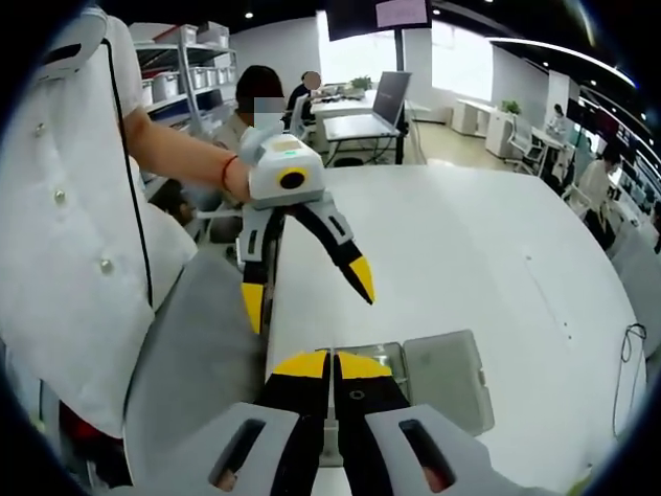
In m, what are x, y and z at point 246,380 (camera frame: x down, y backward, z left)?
(0.199, -0.274, 0.128)

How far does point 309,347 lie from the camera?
308mm

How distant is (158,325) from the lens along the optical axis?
0.635 feet

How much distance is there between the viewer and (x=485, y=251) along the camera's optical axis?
0.41 metres

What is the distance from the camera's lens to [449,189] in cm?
59.4

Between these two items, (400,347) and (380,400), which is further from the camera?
(400,347)

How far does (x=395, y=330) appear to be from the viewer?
316 mm

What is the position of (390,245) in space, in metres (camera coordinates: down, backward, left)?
(-0.006, -0.447, -0.124)

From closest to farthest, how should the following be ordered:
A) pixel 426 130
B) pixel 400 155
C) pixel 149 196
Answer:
pixel 400 155 < pixel 149 196 < pixel 426 130

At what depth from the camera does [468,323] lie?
0.30m

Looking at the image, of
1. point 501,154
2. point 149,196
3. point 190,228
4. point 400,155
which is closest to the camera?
point 400,155

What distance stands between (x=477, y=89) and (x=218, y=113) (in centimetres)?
508.9

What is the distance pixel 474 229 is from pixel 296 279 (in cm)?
43.3

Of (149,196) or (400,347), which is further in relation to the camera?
(149,196)

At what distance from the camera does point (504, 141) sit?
94.02 inches

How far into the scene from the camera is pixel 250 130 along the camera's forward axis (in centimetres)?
18.3

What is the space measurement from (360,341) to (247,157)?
284mm

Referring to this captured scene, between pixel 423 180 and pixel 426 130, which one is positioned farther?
pixel 426 130

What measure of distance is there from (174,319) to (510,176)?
1148 mm

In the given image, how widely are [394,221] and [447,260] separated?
15.6 cm

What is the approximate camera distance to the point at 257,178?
0.598 feet

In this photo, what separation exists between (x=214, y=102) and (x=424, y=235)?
3.13 m

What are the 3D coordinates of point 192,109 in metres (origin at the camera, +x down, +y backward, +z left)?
(-1.265, -1.423, 1.244)
